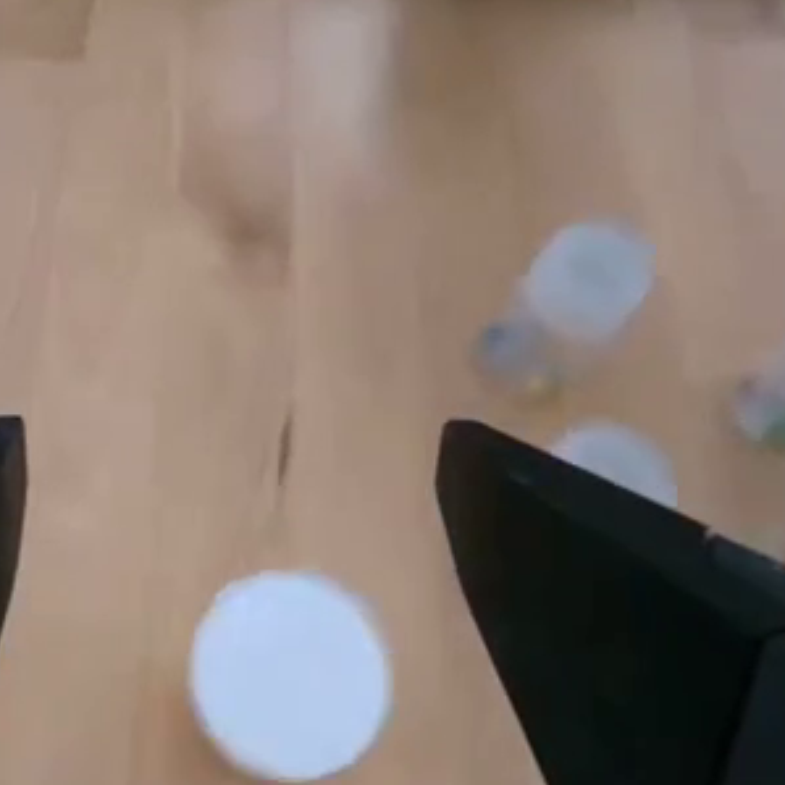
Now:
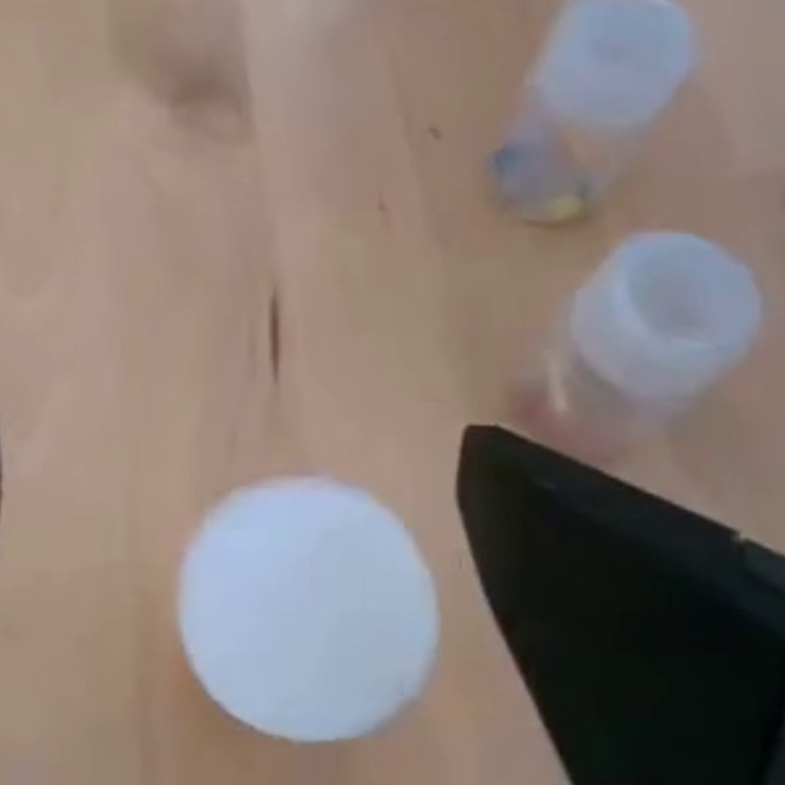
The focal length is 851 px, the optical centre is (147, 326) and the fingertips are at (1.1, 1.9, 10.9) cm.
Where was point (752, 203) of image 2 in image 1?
[688, 410]
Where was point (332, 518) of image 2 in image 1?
[317, 607]
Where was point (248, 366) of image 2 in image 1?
[257, 476]
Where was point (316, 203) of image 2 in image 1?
[334, 348]
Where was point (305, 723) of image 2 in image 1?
[281, 762]
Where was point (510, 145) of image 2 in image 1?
[499, 329]
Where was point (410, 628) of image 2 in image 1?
[368, 696]
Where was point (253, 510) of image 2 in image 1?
[258, 594]
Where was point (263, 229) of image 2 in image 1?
[287, 362]
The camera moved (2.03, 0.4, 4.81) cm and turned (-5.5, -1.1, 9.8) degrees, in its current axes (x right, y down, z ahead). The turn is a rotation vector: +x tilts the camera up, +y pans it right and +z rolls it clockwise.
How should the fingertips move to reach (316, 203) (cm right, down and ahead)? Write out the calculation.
Match in image 1: (334, 348)
Lens distortion: small
With the camera's turn undone = (334, 348) rotated by (5.5, 1.1, -9.8) degrees = (346, 233)
Shift in x = 346 - 316 = 30 px
Pixels from centre = 346 - 147 = 199 px
Depth = (focal length * move right - pixels from centre * move ahead) / shift = (851 * 2.03 - 199 * 4.81) / 30 = (1727.53 - 957.19) / 30 = 770.34 / 30 = 25.7 cm
Right of the camera = (x - centre x) * depth / focal length = (316 - 147) * 25.7 / 851 = 5.1 cm
Down from the camera = (y - centre y) * depth / focal length = (203 - 326) * 25.7 / 851 = -3.7 cm
From the fingertips = (right, down, depth) - fingertips = (5.1, -3.7, 25.7) - (1.1, 1.9, 10.9) = (4.0, -5.6, 14.8) cm
Between the fingers? no
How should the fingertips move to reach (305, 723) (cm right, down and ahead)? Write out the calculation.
Match in image 1: (281, 762)
Lens distortion: small
With the camera's turn undone = (281, 762) rotated by (5.5, 1.1, -9.8) degrees = (355, 636)
Shift in y = 636 - 723 = -87 px
Pixels from centre = 636 - 326 = 310 px
Depth = (focal length * move down - pixels from centre * move ahead) / shift = (851 * 0.4 - 310 * 4.81) / (-87) = (340.4 - 1491.1) / (-87) = -1150.7 / (-87) = 13.2 cm
Right of the camera = (x - centre x) * depth / focal length = (305 - 147) * 13.2 / 851 = 2.5 cm
Down from the camera = (y - centre y) * depth / focal length = (723 - 326) * 13.2 / 851 = 6.2 cm
From the fingertips = (right, down, depth) - fingertips = (2.5, 6.2, 13.2) - (1.1, 1.9, 10.9) = (1.4, 4.3, 2.3) cm
Between the fingers? no
